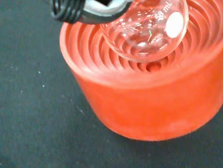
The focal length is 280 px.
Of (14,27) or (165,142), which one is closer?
(165,142)

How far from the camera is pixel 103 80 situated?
5.22 inches

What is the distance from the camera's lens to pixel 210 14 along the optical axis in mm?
152

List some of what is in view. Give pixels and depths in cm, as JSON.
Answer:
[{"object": "round-bottom flask", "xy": [148, 25], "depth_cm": 14.2}, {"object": "red ribbed stand", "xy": [159, 97], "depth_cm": 12.9}]

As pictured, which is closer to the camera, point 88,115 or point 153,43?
point 153,43

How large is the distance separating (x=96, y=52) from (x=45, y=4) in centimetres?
13.5

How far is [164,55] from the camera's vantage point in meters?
0.147

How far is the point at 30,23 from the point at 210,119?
180 mm

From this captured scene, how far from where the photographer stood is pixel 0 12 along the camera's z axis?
0.283 metres

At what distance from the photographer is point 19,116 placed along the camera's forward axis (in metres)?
0.197

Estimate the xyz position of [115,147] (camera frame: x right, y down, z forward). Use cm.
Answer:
(0.2, 3.7, 16.5)

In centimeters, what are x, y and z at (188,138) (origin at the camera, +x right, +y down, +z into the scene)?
(4.4, 3.0, 15.8)

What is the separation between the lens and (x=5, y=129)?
0.193m

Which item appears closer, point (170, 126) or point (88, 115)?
point (170, 126)

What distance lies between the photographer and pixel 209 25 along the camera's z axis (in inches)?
5.89

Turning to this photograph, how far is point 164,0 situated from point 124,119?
0.064m

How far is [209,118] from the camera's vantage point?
0.159 meters

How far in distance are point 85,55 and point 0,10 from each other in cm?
16.8
